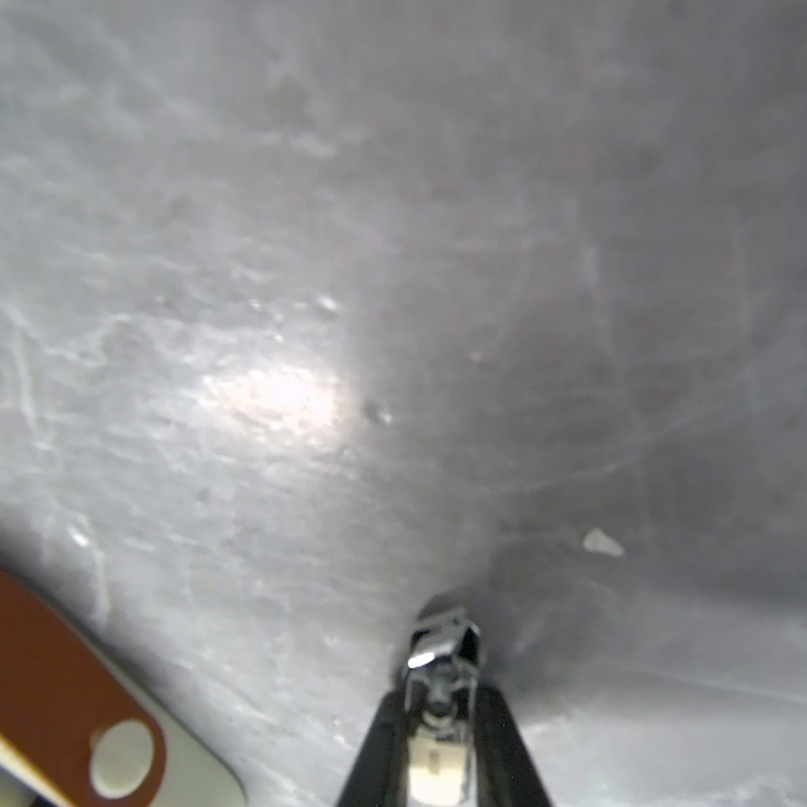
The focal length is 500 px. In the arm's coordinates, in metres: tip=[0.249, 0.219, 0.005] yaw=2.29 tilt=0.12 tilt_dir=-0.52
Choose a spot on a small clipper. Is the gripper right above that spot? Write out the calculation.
Small clipper: pixel (436, 649)
Where the gripper would land: (418, 724)
Error right in the image ~ 0.003 m
Error up in the image ~ 0.023 m
Image right, in the arm's axes = (cos(yaw), sin(yaw)) = (cos(2.29), sin(2.29)) = (-0.659, 0.752)
Image up, in the arm's axes = (-sin(yaw), cos(yaw)) = (-0.752, -0.659)
Move = error right * image right + error up * image up = 0.003 * (-0.659, 0.752) + 0.023 * (-0.752, -0.659) = (-0.019, -0.013) m
New position = tip + move = (0.249, 0.219) + (-0.019, -0.013) = (0.230, 0.206) m
Length of the move = sqrt((-0.019)**2 + (-0.013)**2) = 0.023 m
Lined up (within 0.02 m)? 0.023 >= 0.02, so no
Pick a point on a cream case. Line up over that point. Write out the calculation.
Cream case: pixel (200, 796)
Where the gripper would land: (418, 724)
Error right in the image ~ -0.046 m
Error up in the image ~ -0.024 m
Image right, in the arm's axes = (cos(yaw), sin(yaw)) = (cos(2.29), sin(2.29)) = (-0.659, 0.752)
Image up, in the arm's axes = (-sin(yaw), cos(yaw)) = (-0.752, -0.659)
Move = error right * image right + error up * image up = -0.046 * (-0.659, 0.752) + (-0.024) * (-0.752, -0.659) = (0.048, -0.019) m
New position = tip + move = (0.249, 0.219) + (0.048, -0.019) = (0.297, 0.200) m
Length of the move = sqrt(0.048**2 + (-0.019)**2) = 0.052 m
Lined up to begin with (within 0.02 m)? 0.052 >= 0.02, so no
